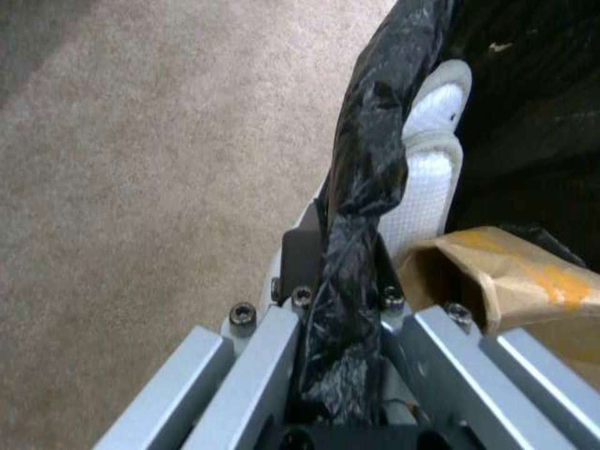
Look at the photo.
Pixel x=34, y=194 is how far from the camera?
39.7 centimeters.

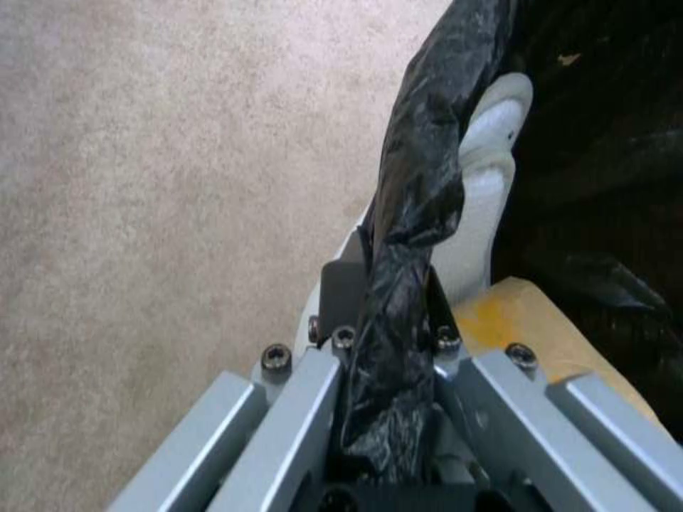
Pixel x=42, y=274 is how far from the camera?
39.7 centimeters.

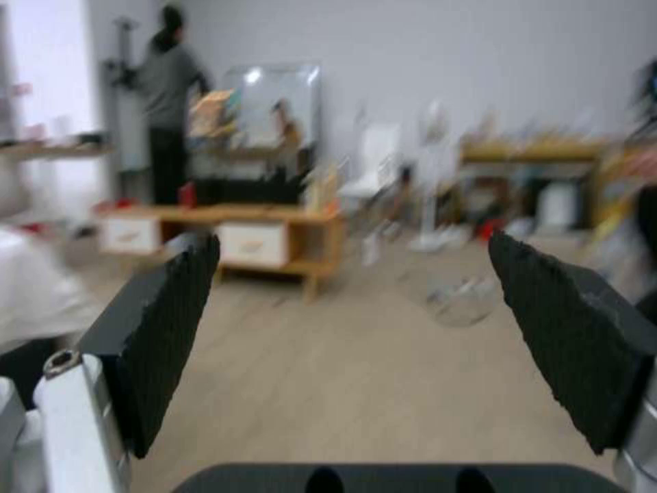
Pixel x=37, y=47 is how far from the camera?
378.0 centimeters.

